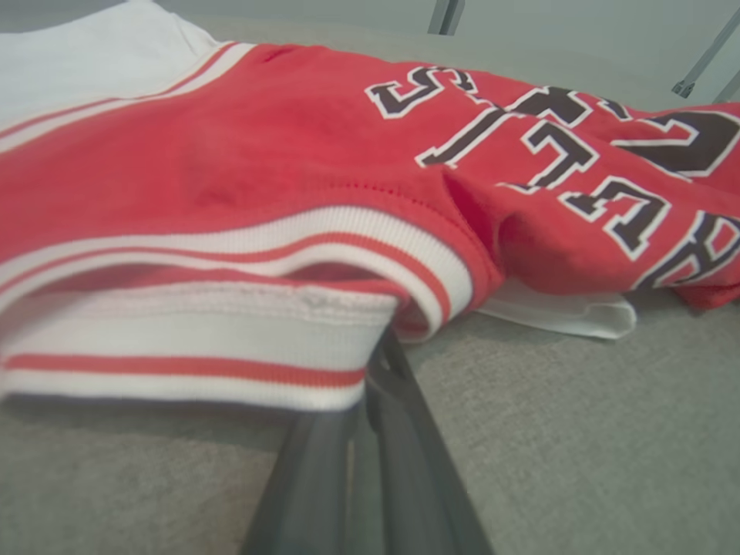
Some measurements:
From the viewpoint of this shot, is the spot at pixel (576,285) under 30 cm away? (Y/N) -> Y
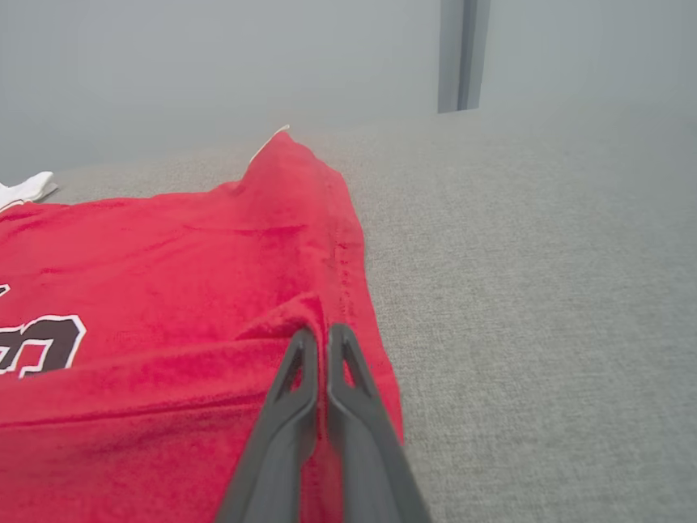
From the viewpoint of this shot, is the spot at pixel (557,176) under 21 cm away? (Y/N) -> N
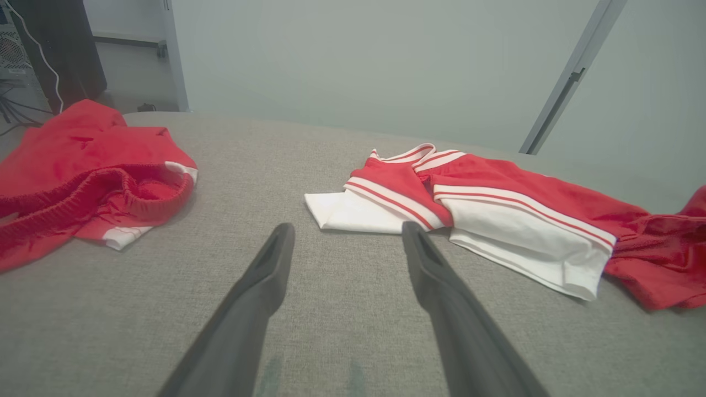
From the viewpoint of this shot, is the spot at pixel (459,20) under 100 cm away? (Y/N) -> Y
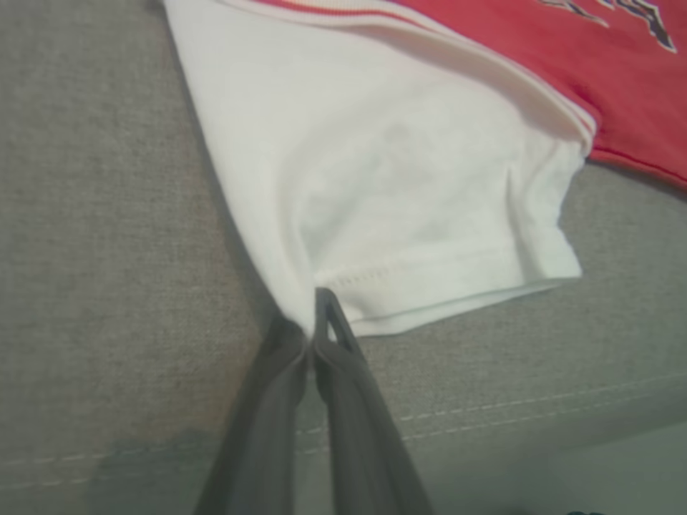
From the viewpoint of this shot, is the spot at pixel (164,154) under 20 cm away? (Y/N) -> Y
